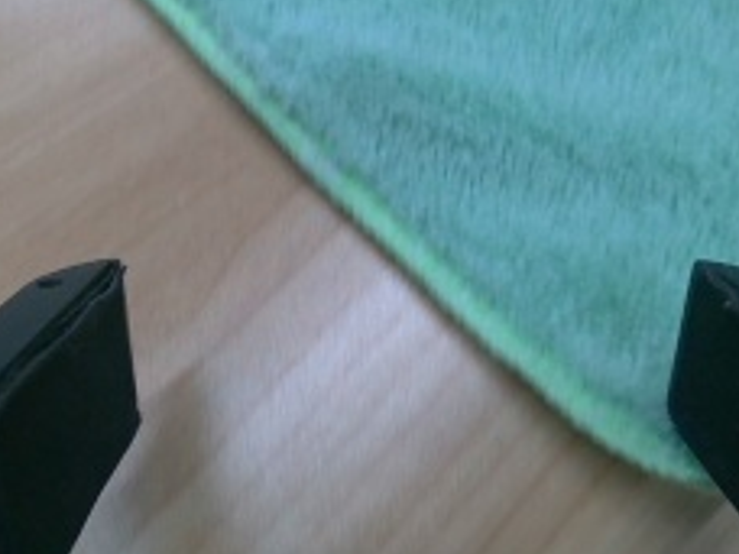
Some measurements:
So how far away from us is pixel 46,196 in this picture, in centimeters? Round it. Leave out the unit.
13

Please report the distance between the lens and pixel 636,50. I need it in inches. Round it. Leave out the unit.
6

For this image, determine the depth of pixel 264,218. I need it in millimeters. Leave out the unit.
128

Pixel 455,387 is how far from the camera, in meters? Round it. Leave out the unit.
0.11

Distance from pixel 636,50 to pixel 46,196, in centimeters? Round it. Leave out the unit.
12

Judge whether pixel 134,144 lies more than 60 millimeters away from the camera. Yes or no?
Yes

